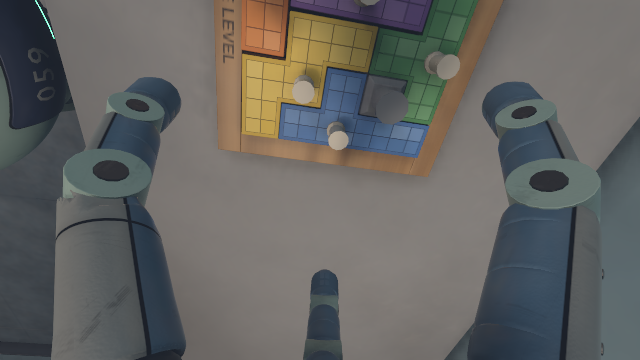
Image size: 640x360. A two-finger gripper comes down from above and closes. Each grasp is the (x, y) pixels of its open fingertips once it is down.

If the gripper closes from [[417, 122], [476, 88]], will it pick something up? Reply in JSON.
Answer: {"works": false, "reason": "misses"}

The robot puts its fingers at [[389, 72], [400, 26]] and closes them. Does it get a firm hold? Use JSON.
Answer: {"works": false, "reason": "misses"}

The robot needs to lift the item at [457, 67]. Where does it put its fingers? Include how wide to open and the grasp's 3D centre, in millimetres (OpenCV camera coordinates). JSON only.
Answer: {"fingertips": [[426, 86], [449, 39]], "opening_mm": 42, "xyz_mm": [109, -108, 247]}

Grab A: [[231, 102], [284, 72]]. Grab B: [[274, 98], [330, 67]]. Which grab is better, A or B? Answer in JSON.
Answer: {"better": "B", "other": "finger_hits_object"}

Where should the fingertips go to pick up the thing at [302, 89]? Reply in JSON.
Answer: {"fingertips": [[281, 84], [324, 89]]}

